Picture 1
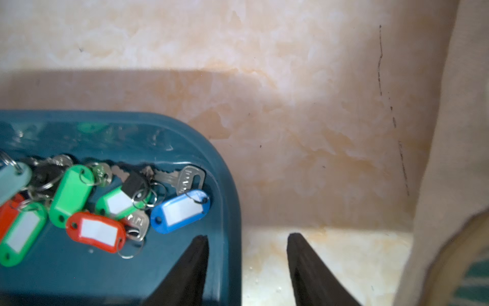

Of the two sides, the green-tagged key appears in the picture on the left.
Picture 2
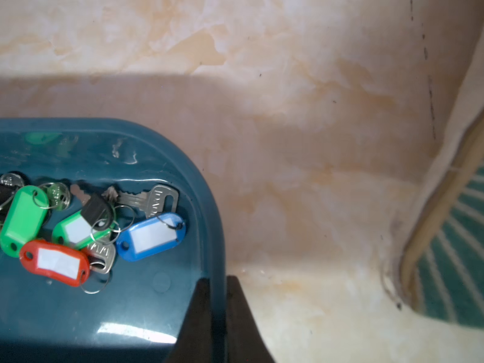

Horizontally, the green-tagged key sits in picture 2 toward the left.
